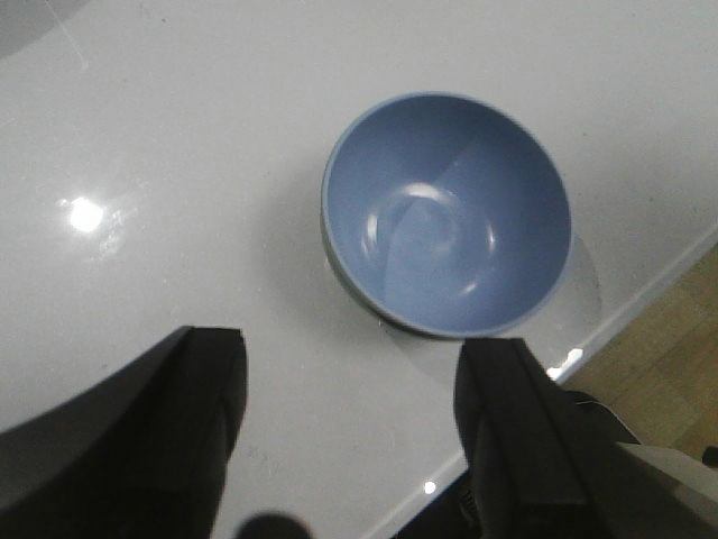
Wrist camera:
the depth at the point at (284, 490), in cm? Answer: around 30.3 cm
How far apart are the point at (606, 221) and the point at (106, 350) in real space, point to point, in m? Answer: around 0.318 m
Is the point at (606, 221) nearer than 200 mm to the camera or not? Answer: no
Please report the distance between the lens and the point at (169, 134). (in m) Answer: around 0.366 m
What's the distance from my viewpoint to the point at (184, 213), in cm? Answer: around 34.9 cm
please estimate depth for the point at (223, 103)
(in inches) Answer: around 14.7 in
